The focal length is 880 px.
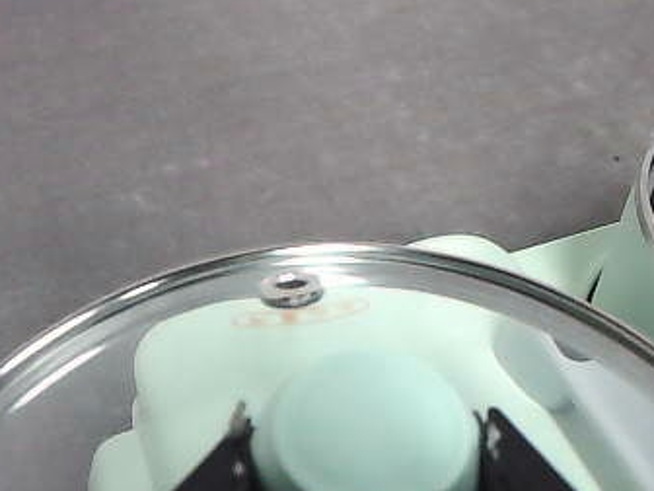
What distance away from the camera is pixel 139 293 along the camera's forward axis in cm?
18.3

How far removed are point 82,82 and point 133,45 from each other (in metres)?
0.049

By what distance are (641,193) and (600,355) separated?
0.167m

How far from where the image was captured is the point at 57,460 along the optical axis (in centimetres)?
16.9

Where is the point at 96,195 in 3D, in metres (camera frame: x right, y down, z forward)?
(-0.130, -0.028, 0.506)

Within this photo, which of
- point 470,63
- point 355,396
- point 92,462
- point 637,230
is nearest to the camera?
point 355,396

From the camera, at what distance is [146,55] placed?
59.5 cm

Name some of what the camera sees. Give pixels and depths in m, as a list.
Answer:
- lid [337,488]: 0.106 m

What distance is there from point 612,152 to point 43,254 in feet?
1.131

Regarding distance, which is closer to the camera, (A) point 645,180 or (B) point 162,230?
(A) point 645,180

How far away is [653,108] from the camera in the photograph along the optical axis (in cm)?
58.5

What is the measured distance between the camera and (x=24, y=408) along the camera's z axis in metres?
0.170

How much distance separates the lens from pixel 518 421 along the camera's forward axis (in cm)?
17.7

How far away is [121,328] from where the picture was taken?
7.10 inches

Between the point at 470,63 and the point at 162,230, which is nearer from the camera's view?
the point at 162,230

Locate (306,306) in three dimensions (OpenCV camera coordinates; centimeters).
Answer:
(-0.4, 1.3, 18.7)

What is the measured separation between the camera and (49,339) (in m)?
0.175

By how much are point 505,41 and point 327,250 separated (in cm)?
47.2
